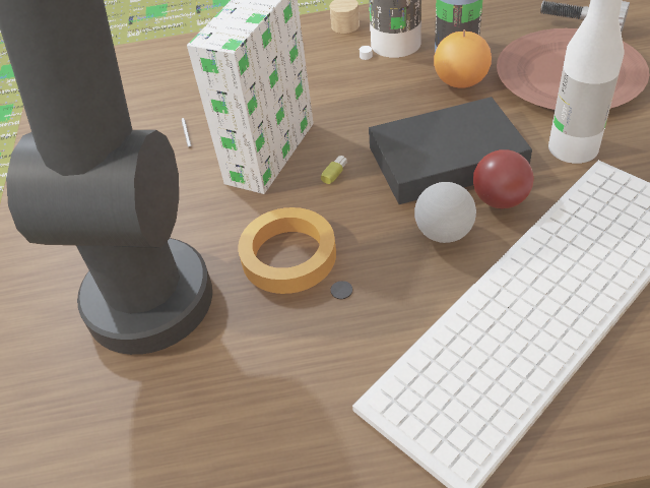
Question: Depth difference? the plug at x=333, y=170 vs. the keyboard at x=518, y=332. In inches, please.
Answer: 7.4 inches

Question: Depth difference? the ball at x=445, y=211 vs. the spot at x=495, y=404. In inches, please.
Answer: 4.2 inches

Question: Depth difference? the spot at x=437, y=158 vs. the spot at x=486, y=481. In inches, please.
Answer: 9.1 inches

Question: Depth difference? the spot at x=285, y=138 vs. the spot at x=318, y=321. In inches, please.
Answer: 6.1 inches

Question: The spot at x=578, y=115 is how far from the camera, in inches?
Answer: 31.2 inches

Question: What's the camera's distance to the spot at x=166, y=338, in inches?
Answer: 27.5 inches

